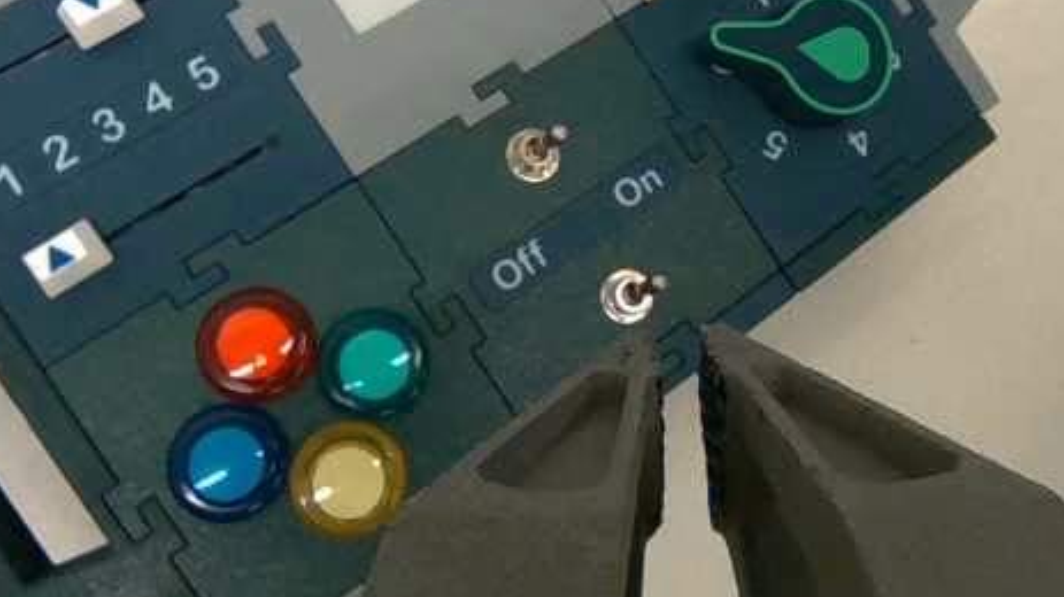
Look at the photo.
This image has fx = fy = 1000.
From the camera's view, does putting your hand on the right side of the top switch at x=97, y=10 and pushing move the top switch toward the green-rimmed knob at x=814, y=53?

No.

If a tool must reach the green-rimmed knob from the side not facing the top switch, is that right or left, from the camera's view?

Right.

